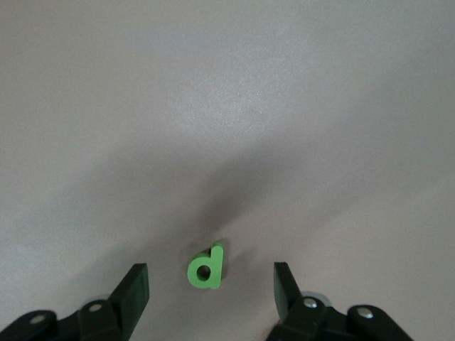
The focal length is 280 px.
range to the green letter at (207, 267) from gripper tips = 41 mm.
